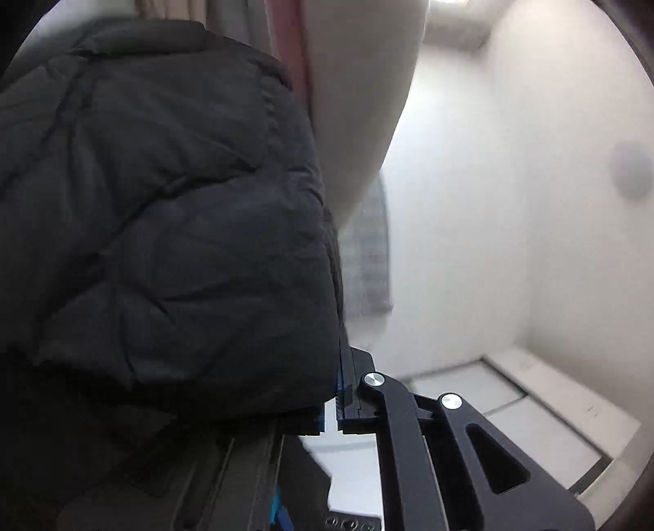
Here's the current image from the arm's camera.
What's farther from the viewpoint: the spot at 503,256 or the spot at 514,421?
=> spot at 503,256
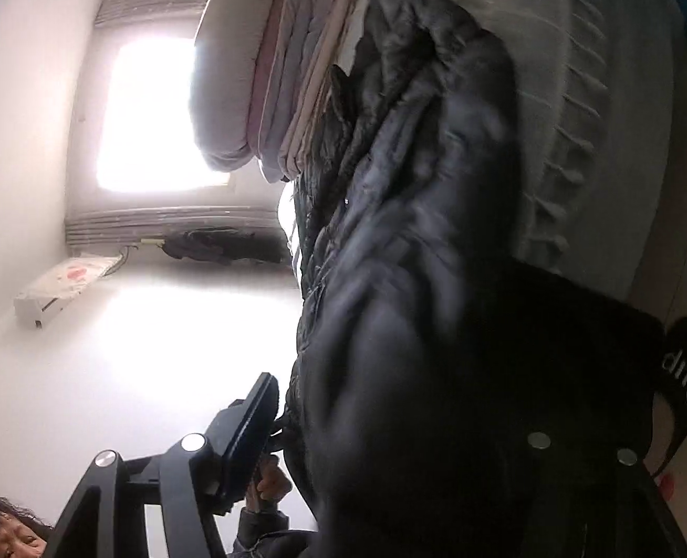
What's farther from the viewpoint: the spot at 185,376 or the spot at 165,179?
=> spot at 165,179
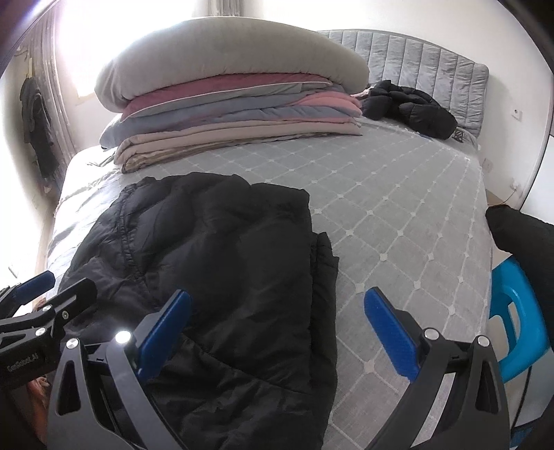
What's farther from the viewpoint: the spot at 435,325 or the spot at 209,263?
=> spot at 435,325
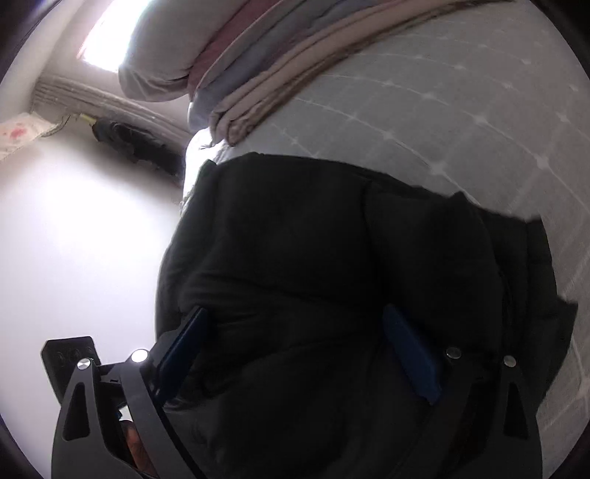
What's farther from the viewpoint: the spot at 292,111 or the spot at 395,94?
=> spot at 292,111
